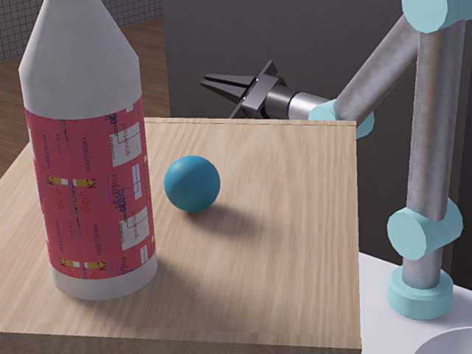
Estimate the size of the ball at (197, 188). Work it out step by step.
Physical span ≈ 3.9 cm
Endpoints: (172, 163), (212, 203)
Span in pixels = √((212 - 172)² + (203 - 163)²) = 57 px
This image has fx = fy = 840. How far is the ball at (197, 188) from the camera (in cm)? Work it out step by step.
Distance from the camera = focal length × physical span / span in pixels = 840 × 3.9 / 57 = 57.5 cm
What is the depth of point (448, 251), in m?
1.744
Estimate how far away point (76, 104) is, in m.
0.447
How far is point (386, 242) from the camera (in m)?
1.835
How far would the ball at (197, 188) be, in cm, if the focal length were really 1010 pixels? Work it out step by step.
Distance from the camera = focal length × physical span / span in pixels = 1010 × 3.9 / 57 = 69.1 cm
